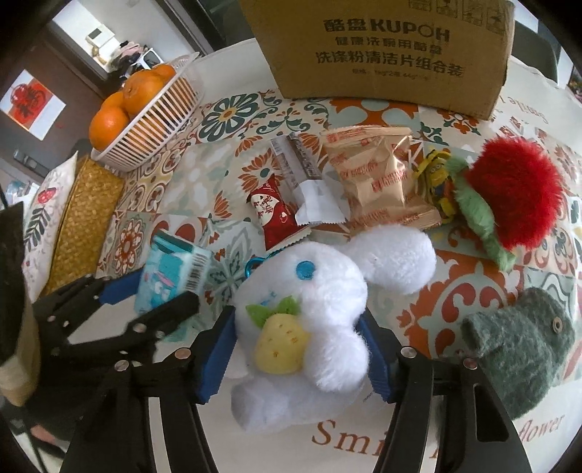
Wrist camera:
Which is at a greater distance from the camera, the tablecloth at pixel (225, 120) or the tissue pack at pixel (174, 277)?
The tablecloth.
Which is at a greater distance from the camera, the white plush bunny at pixel (312, 302) or the yellow minion keychain at pixel (436, 182)?
The yellow minion keychain.
Which is at a greater distance from the camera, the point at (323, 386) or the gold biscuit bag at pixel (378, 178)?
The gold biscuit bag at pixel (378, 178).
Which is at a greater distance from the camera, the point at (343, 173) or the point at (218, 334)?
The point at (343, 173).
Which is at a greater distance from the camera, the point at (391, 354) or the point at (356, 139)?
The point at (356, 139).
Which is at a greater distance from the camera, the point at (430, 111) or the point at (345, 288)?
The point at (430, 111).
How far off is the point at (430, 111) from the point at (323, 386)? Write numbers in words.
Twenty-four centimetres.
distance the white plush bunny at pixel (312, 302) and the tissue pack at pixel (174, 277)
Write numbers in words.
Nine centimetres.
